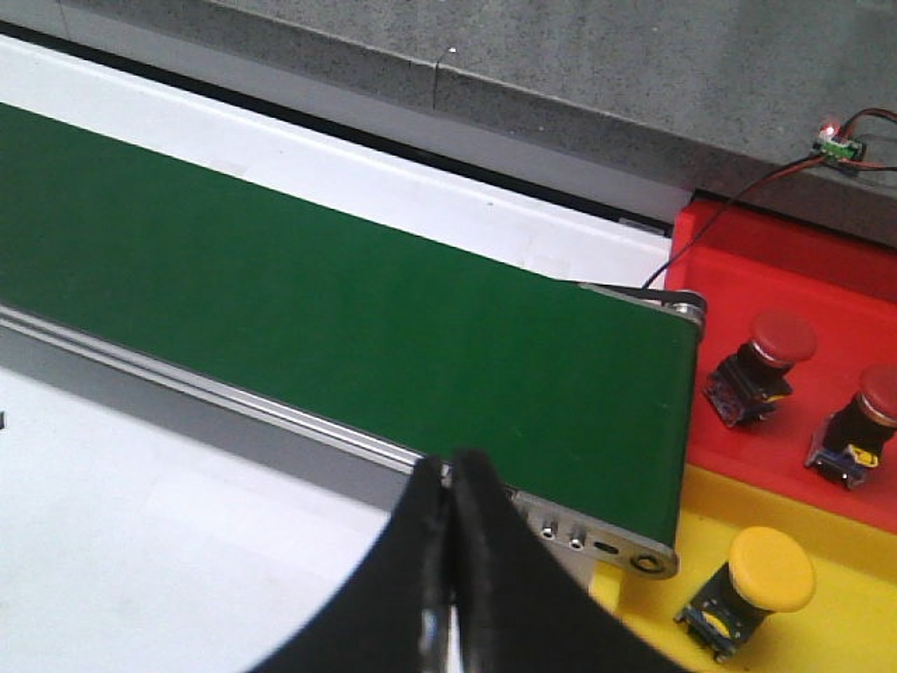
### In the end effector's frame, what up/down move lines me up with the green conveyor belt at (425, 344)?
3.0 inches down

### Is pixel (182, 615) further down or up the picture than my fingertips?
down

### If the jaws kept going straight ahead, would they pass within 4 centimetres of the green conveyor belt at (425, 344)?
no

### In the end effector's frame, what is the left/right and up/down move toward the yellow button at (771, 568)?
5.6 inches right, 5.5 inches down

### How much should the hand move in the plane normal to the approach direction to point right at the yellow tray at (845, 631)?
8.3 inches right, 8.5 inches down

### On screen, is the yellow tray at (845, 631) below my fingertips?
yes

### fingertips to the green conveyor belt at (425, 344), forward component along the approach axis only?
10.1 inches

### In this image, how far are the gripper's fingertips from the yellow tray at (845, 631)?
14.1 inches

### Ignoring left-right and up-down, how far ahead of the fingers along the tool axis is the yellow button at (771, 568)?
6.1 inches

